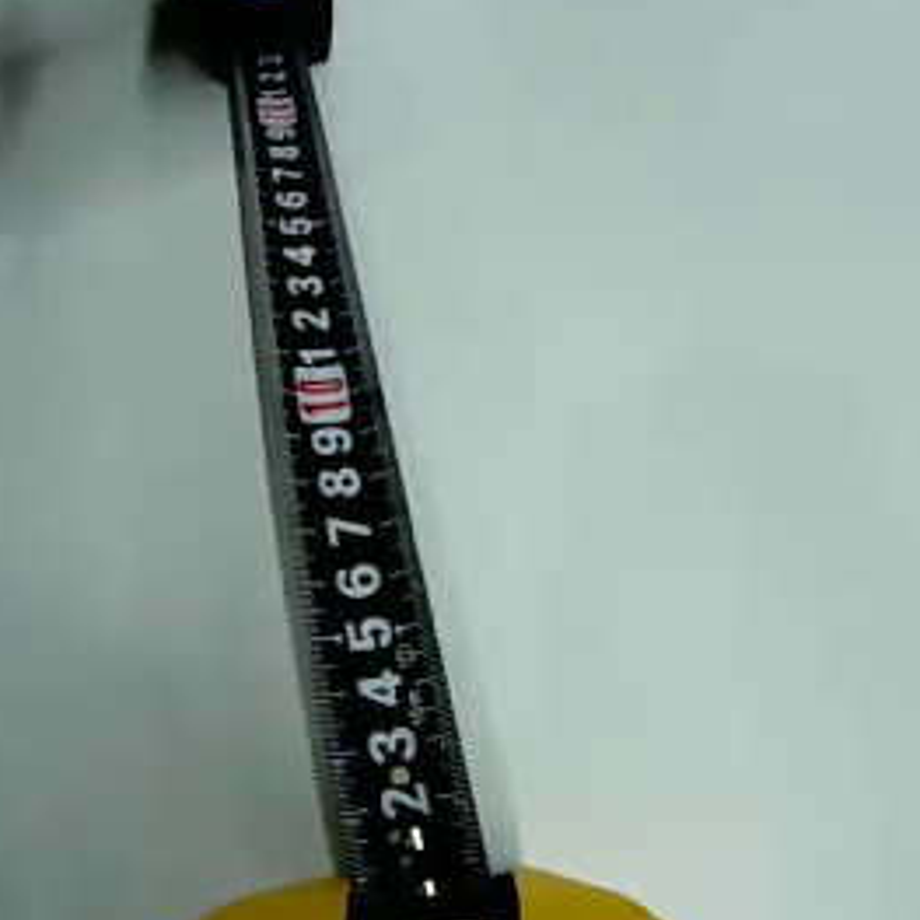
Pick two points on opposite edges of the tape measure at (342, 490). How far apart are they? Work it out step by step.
Physical span ≈ 2.2 cm
Edges: (278, 505), (397, 479)
Span in the image = sqrt((397 - 278)^2 + (505 - 479)^2) = 122 px
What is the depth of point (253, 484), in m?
0.15
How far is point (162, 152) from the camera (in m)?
0.19
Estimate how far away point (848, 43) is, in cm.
20.8
